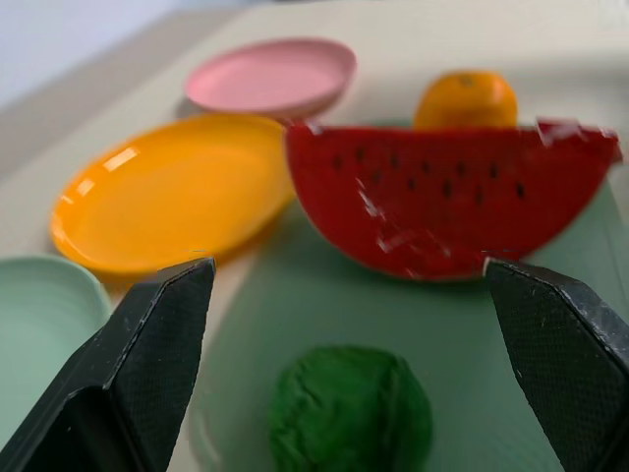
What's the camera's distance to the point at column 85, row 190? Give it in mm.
315
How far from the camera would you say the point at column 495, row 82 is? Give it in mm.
259
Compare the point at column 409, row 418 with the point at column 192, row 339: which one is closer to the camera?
point at column 192, row 339
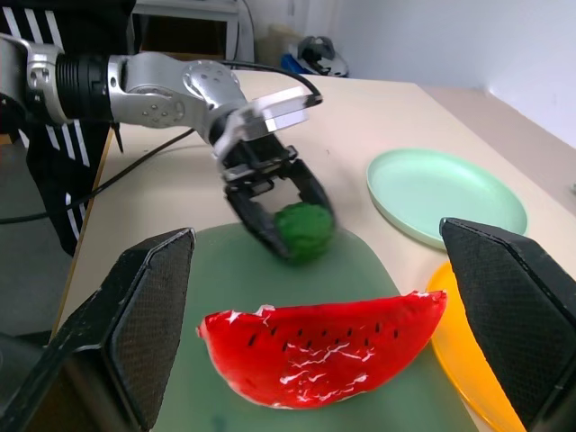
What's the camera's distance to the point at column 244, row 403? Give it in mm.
240
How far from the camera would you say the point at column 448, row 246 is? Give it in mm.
97
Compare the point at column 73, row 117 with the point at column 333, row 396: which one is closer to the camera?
point at column 333, row 396
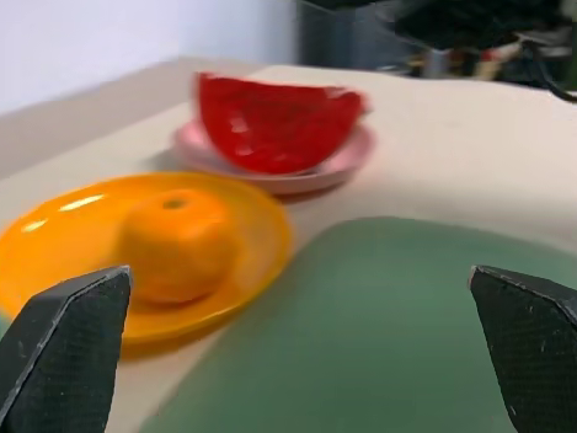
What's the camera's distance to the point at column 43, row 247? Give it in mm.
320
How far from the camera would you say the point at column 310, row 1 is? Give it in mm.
244
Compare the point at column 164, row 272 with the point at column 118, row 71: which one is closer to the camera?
point at column 164, row 272
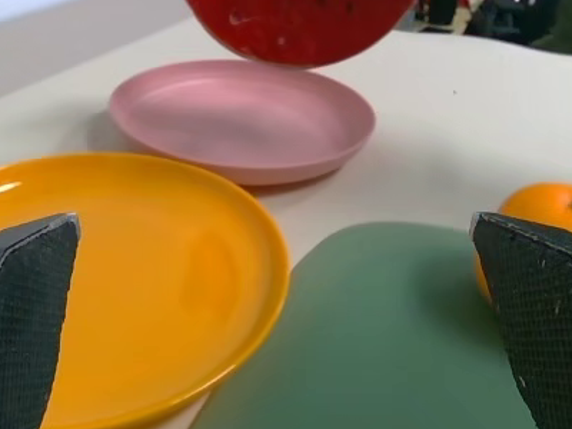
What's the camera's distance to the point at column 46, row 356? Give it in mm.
83
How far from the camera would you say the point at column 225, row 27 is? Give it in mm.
325
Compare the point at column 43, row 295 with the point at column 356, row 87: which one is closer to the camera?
point at column 43, row 295
